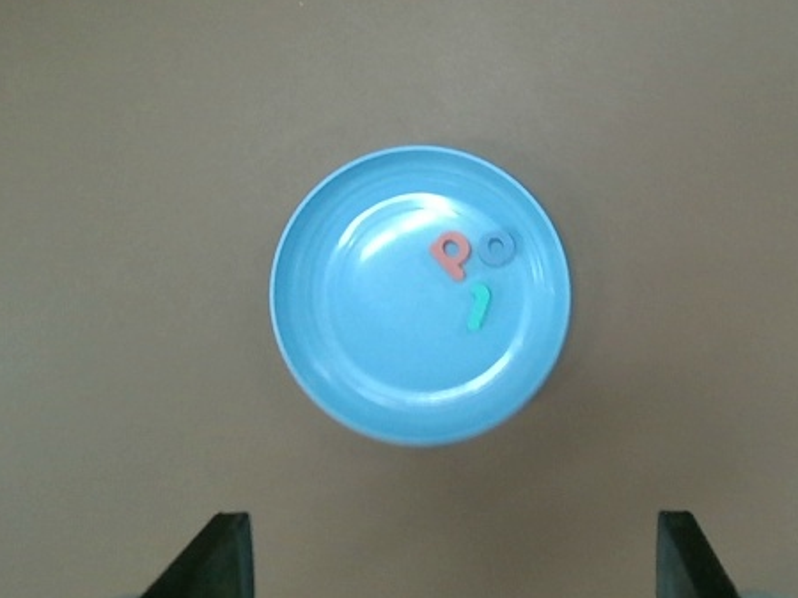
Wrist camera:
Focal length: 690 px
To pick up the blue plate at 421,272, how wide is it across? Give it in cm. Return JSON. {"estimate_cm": 20}
